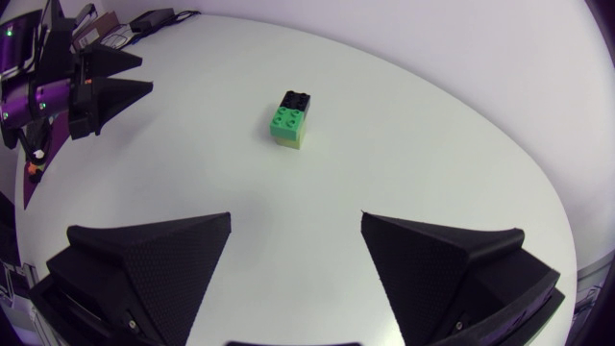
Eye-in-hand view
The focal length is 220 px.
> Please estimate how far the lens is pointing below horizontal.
61 degrees
